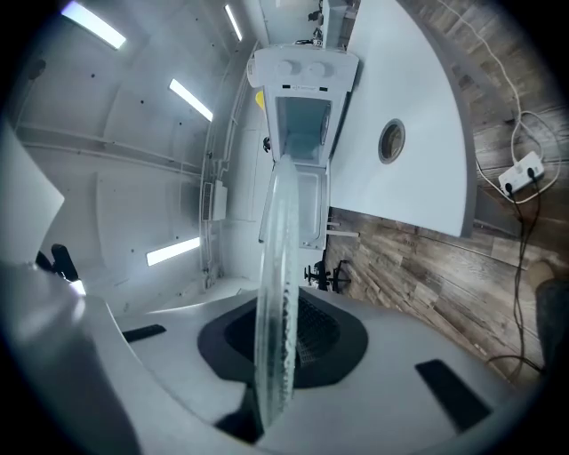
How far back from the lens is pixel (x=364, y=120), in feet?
0.7 feet
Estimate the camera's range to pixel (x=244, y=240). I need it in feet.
12.1 feet
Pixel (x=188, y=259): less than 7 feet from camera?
no
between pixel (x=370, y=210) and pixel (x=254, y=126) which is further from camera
pixel (x=254, y=126)
